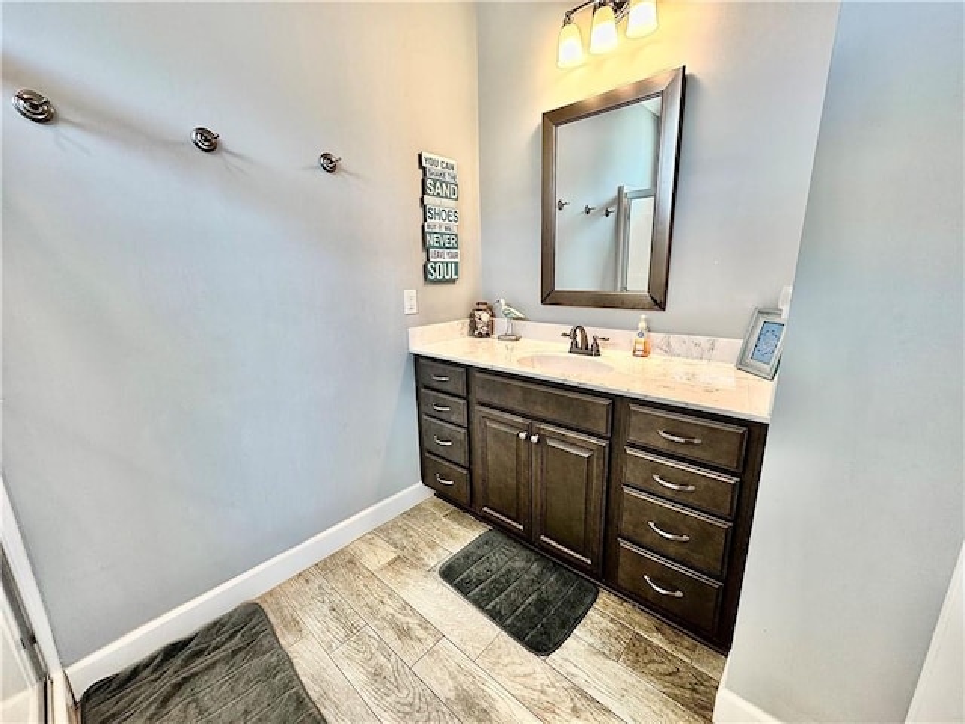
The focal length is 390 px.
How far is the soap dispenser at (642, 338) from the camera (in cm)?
178.0
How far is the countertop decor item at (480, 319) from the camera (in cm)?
228.5
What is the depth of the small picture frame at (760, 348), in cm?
147.4
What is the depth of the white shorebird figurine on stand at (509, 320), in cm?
222.3
